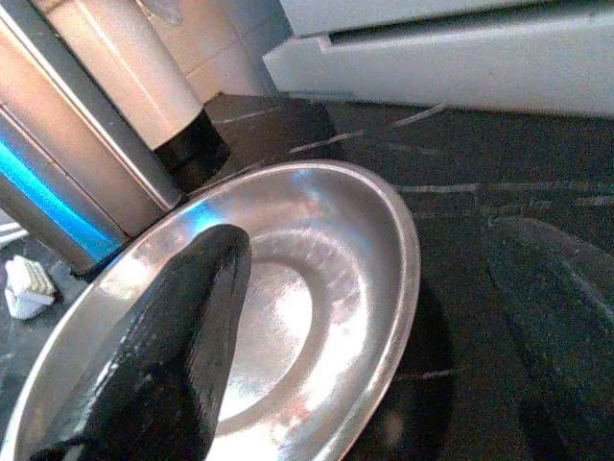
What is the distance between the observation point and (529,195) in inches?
7.15

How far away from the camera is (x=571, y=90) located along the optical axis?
0.23 meters

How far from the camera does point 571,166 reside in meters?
0.18

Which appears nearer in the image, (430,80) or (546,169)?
(546,169)

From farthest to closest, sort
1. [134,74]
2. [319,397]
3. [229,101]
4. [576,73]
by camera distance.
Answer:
[229,101]
[134,74]
[576,73]
[319,397]

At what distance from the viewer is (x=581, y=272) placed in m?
0.07

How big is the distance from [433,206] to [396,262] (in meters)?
0.07

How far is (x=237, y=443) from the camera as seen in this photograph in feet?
0.47

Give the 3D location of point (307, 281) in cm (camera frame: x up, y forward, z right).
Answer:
(-2.9, 19.0, 0.1)

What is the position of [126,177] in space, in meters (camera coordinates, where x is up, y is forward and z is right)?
(0.034, 0.288, -0.136)

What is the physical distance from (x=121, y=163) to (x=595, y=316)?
295mm

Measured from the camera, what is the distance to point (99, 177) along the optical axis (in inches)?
10.95

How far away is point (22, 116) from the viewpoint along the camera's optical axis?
247 mm

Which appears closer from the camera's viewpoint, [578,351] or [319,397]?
[578,351]

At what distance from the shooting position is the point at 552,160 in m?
0.19

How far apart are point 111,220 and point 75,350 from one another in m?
0.12

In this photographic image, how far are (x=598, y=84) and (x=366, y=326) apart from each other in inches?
7.98

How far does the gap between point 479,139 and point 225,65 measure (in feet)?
1.38

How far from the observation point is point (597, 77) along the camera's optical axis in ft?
0.72

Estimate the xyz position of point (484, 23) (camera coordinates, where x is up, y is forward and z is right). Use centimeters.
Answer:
(13.5, 25.8, 12.2)

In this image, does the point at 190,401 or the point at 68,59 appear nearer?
the point at 190,401

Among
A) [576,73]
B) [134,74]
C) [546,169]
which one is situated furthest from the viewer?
[134,74]

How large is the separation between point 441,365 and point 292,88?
0.42 meters
